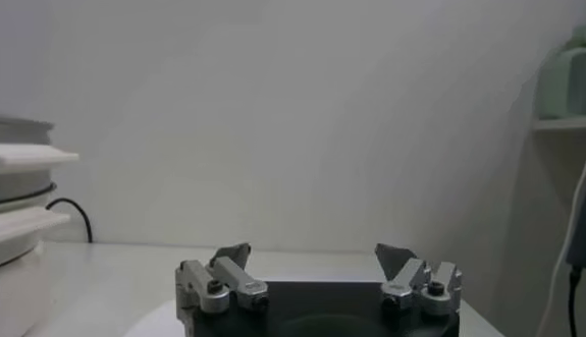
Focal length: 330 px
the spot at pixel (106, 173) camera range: 0.63 m
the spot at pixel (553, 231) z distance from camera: 0.67 m
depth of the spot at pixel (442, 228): 0.66 m
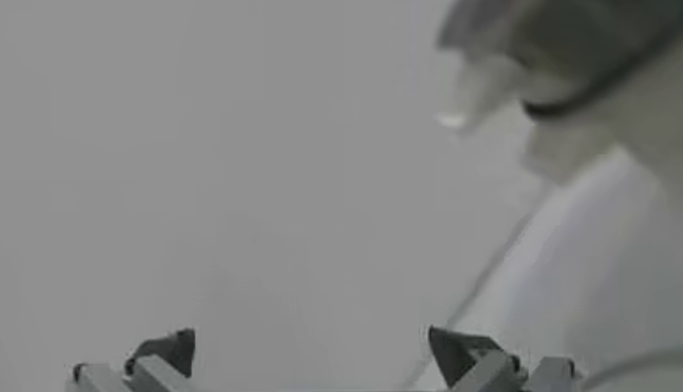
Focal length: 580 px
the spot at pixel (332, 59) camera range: 0.66 m
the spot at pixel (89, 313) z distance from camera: 0.69 m
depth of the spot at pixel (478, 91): 0.32 m
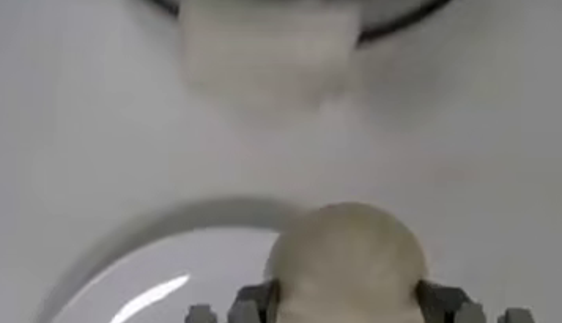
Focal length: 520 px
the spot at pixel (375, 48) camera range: 0.49 m
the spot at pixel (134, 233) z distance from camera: 0.45 m
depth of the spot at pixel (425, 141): 0.48 m
